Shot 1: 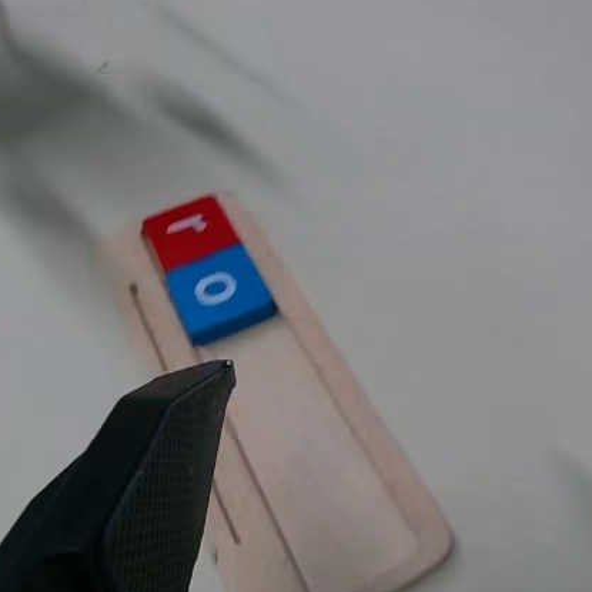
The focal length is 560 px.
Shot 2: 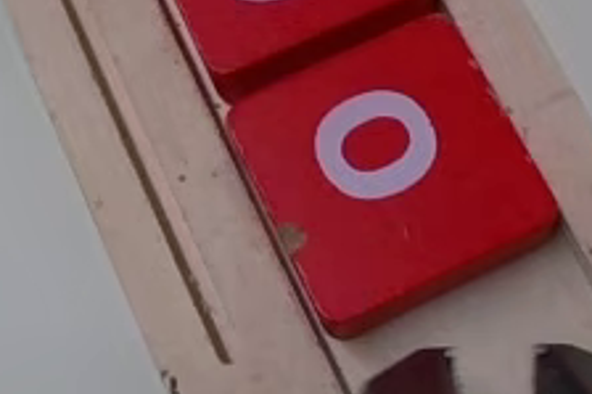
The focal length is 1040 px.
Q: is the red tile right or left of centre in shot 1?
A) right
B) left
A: B)
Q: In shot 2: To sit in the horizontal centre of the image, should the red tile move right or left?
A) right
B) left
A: B)
